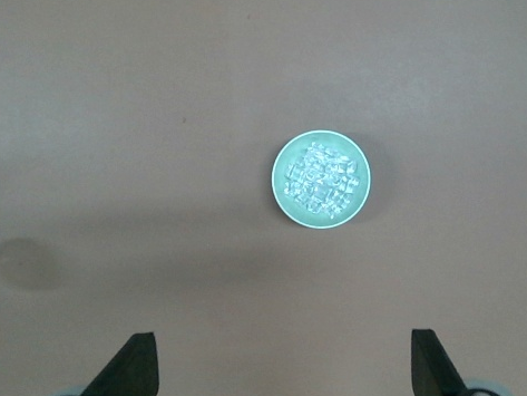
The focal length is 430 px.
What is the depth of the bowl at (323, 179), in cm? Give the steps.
True size ≈ 13.9 cm
Edge pixels: (271, 180), (371, 180)
Apparent size = 371 - 271 = 100 px
Distance from the camera = focal length · true size / apparent size = 430 · 13.9 / 100 = 59.8 cm
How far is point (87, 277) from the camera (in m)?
0.657
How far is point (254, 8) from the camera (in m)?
0.616
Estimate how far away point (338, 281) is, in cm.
65.4
